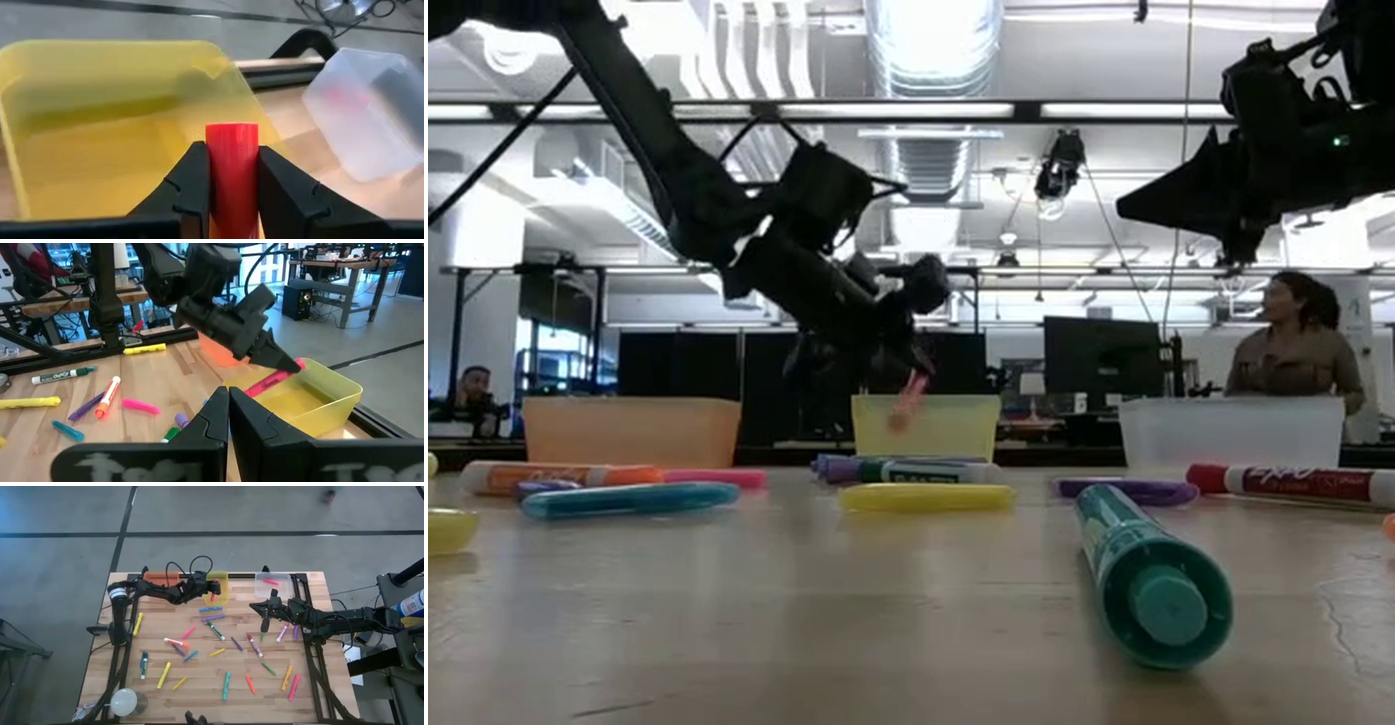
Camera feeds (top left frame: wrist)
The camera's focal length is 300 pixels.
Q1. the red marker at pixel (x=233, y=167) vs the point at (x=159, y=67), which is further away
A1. The point at (x=159, y=67)

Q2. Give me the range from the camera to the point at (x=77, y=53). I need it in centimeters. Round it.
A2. 14 centimeters

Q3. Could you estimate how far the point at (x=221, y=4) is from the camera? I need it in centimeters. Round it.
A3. 206 centimeters

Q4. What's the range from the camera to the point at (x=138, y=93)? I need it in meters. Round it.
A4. 0.19 meters

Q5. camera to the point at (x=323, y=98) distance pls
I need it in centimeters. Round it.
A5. 31 centimeters

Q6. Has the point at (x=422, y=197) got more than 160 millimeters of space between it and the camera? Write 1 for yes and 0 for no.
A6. 1

